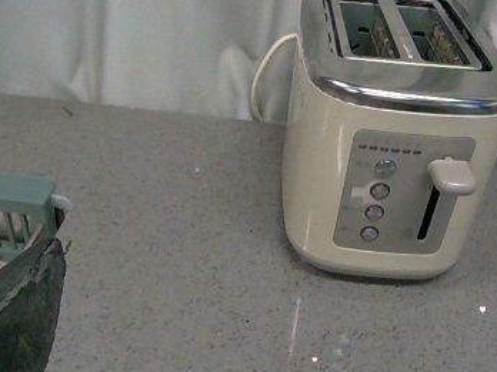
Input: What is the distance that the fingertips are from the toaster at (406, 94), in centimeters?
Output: Looks like 29.5 centimeters.
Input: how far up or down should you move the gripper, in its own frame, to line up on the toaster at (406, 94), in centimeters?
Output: It's 8.6 centimeters down.
